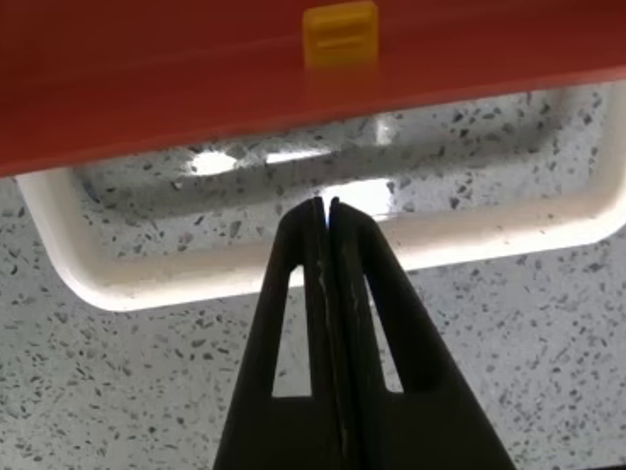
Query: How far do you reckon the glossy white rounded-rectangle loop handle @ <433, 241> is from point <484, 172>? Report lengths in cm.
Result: ~4.5cm.
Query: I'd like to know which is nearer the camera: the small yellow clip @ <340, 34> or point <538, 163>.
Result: The small yellow clip @ <340, 34>.
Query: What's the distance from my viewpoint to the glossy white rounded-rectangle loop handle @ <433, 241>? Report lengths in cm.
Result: ~14.0cm.
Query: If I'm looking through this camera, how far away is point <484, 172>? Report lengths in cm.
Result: ~17.3cm.
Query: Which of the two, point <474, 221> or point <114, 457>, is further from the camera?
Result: Point <114, 457>.
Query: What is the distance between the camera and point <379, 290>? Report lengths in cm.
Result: ~10.5cm.
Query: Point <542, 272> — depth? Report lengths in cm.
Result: ~19.4cm.
